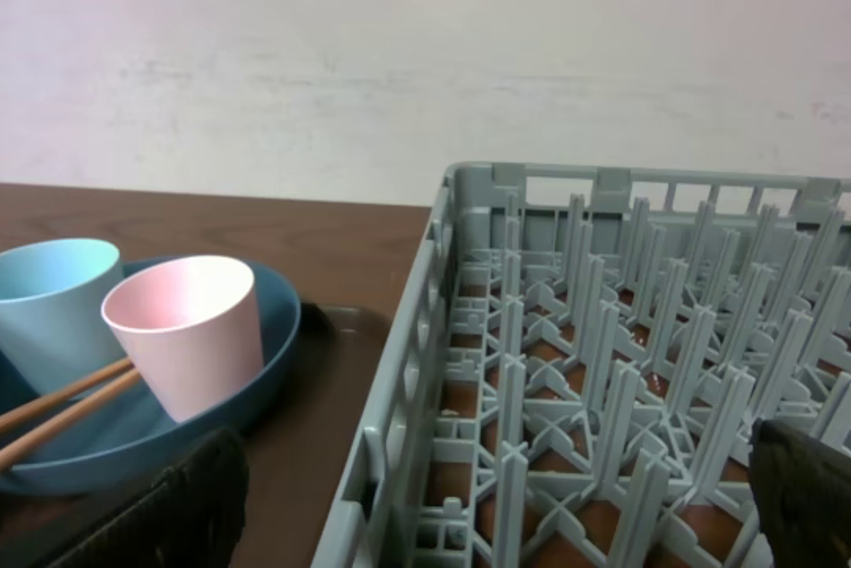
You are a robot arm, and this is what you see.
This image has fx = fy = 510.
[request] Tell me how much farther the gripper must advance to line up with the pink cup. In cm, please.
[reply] about 20 centimeters
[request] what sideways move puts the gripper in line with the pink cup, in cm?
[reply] left by 19 centimeters
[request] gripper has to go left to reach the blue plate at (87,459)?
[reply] yes
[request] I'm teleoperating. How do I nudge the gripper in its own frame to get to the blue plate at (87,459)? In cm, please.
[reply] left by 18 centimeters; down by 10 centimeters; forward by 10 centimeters
